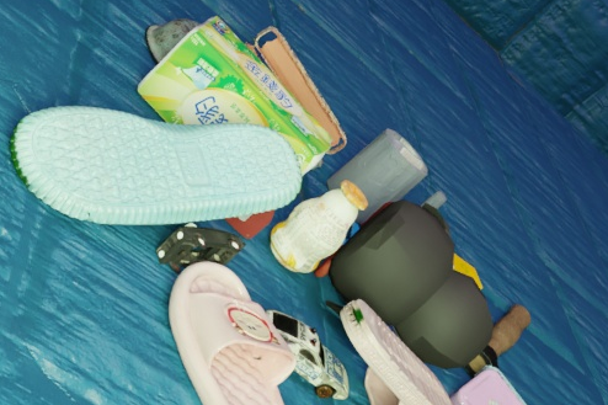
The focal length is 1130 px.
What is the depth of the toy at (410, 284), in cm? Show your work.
Endpoints: (356, 231), (487, 345)
Actual size ≈ 18.3 cm
Apparent size = sqrt((487 - 356)^2 + (345 - 231)^2) = 174 px
Distance = focal length * actual size / apparent size = 1130 * 18.3 / 174 = 118.8 cm
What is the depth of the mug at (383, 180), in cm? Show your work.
Endpoints: (358, 219), (425, 162)
Actual size ≈ 11.3 cm
Apparent size = sqrt((425 - 358)^2 + (219 - 162)^2) = 88 px
Distance = focal length * actual size / apparent size = 1130 * 11.3 / 88 = 145.1 cm
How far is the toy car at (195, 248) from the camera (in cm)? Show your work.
Endpoints: (156, 254), (244, 242)
Actual size ≈ 8.1 cm
Apparent size = sqrt((244 - 156)^2 + (254 - 242)^2) = 89 px
Distance = focal length * actual size / apparent size = 1130 * 8.1 / 89 = 102.8 cm
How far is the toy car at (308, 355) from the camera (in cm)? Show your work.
Endpoints: (269, 309), (344, 399)
Actual size ≈ 10.9 cm
Apparent size = sqrt((344 - 269)^2 + (399 - 309)^2) = 117 px
Distance = focal length * actual size / apparent size = 1130 * 10.9 / 117 = 105.3 cm
